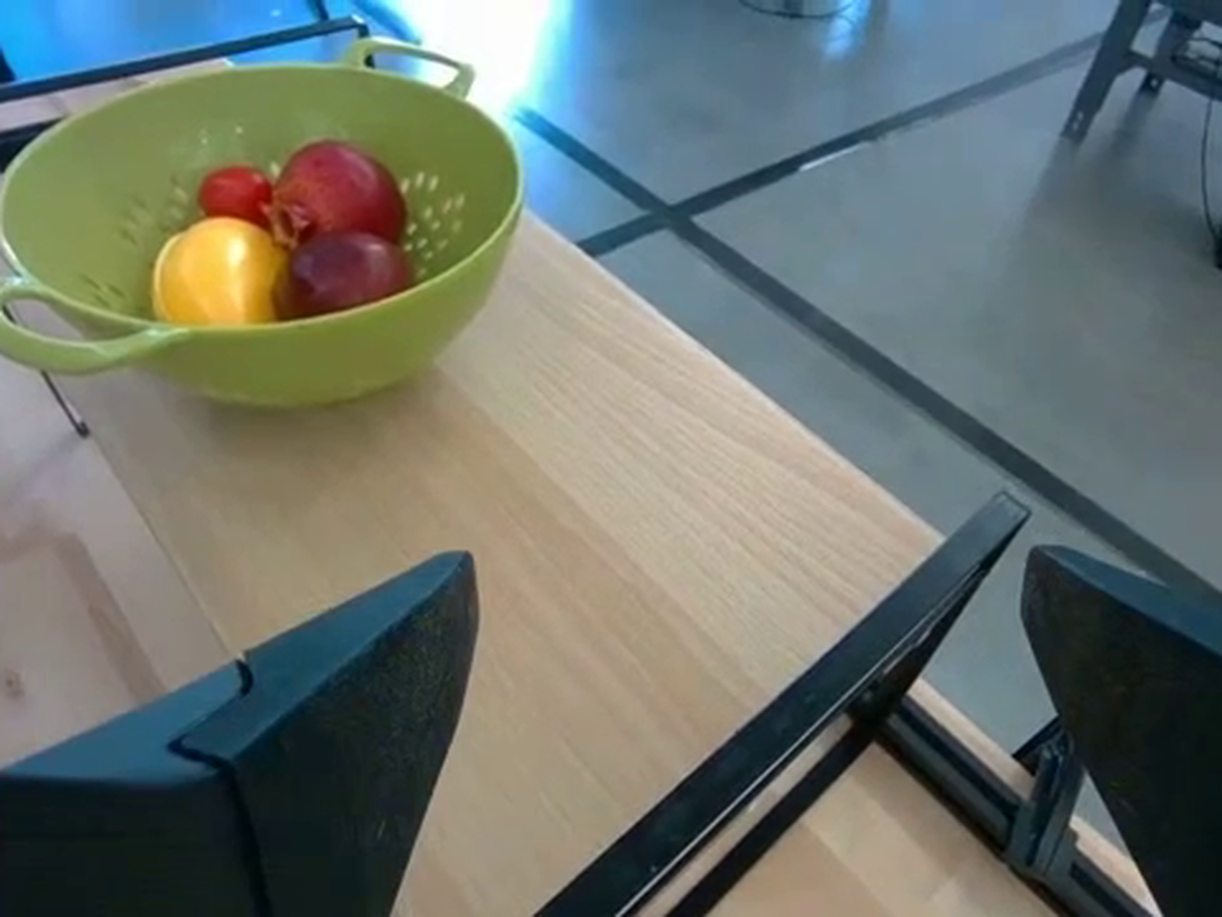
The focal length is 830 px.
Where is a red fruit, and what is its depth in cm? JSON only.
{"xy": [350, 268], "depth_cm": 26.3}
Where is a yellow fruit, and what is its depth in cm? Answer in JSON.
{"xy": [220, 266], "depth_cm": 26.8}
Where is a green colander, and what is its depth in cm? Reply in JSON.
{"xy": [95, 202], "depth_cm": 27.0}
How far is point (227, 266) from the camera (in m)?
0.269
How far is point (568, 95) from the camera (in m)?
2.578
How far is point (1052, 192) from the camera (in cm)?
246.7
